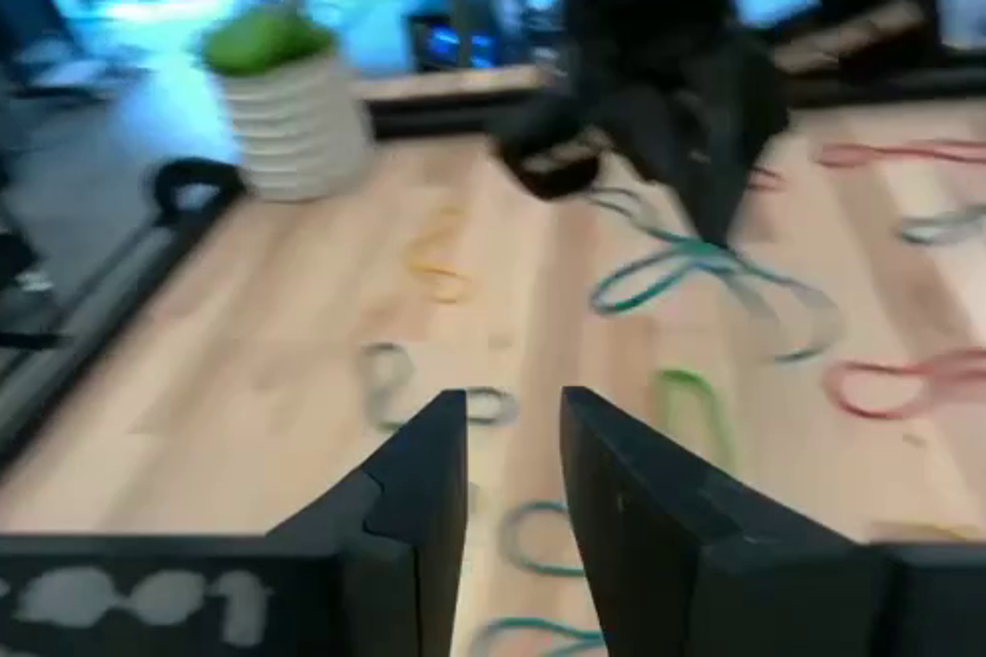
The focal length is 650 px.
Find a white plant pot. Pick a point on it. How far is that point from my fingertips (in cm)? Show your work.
Where the fingertips would meet: pixel (519, 418), depth ≈ 11.0 cm
White plant pot: pixel (299, 112), depth ≈ 58.6 cm
Forward = object depth − fingertip depth = 58.6 − 11.0 = 47.6 cm
Right of the fingertips ≈ -15.6 cm
Down from the fingertips ≈ -19.5 cm
Straight-line distance = √(forward² + right² + down²) = √(47.6² + (-15.6)² + (-19.5)²) = 53.8 cm
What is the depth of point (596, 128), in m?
0.303
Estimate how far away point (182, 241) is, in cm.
58.7
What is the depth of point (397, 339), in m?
0.450
